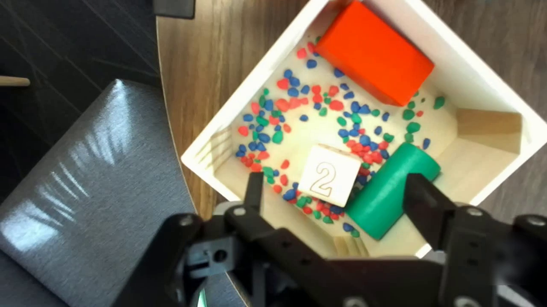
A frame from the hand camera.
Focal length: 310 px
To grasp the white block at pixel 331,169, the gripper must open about three centimetres.
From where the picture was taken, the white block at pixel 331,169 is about nineteen centimetres away.
